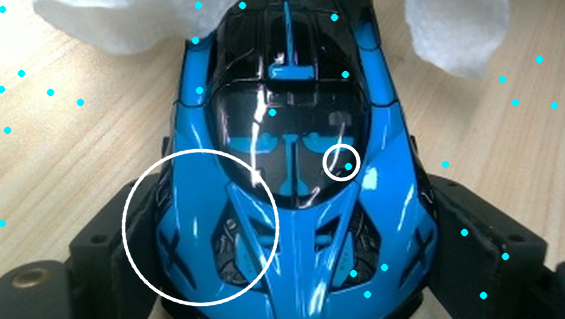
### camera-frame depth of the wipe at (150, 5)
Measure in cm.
About 10.5 centimetres

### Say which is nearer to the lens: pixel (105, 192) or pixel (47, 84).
Pixel (105, 192)

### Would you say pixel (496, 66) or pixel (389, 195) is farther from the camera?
Pixel (496, 66)

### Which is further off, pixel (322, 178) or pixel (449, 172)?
Pixel (449, 172)

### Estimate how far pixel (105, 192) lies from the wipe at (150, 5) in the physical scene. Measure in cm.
About 5.8 centimetres

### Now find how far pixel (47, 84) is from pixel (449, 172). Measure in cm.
About 14.7 centimetres

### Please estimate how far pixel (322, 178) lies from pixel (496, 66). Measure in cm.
About 10.7 centimetres

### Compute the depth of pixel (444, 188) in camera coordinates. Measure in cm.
About 8.5 centimetres

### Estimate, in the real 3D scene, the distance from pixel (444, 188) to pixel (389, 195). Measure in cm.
About 1.2 centimetres

